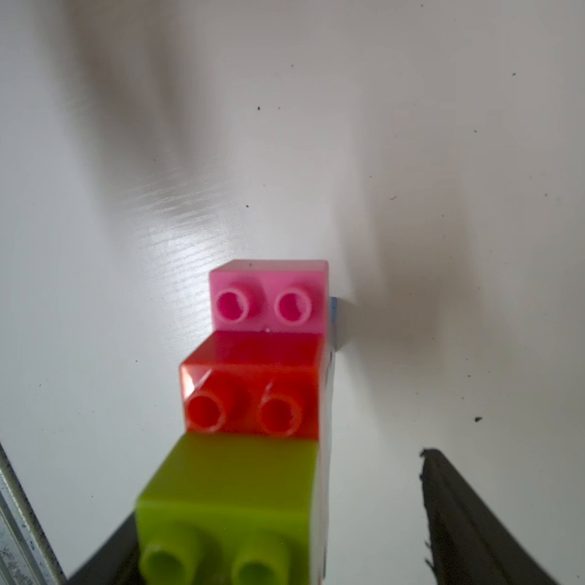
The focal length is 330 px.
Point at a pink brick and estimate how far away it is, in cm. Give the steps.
Position in the image: (268, 295)
Edge pixels: (210, 296), (328, 297)
Size in pixels = √((328 - 210)² + (297 - 296)²) = 118 px
True size ≈ 3.0 cm
Depth = focal length · true size / size in pixels = 330 · 3.0 / 118 = 8.4 cm
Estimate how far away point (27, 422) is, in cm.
22.8
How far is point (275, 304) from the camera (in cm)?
8.2
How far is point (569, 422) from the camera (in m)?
0.185
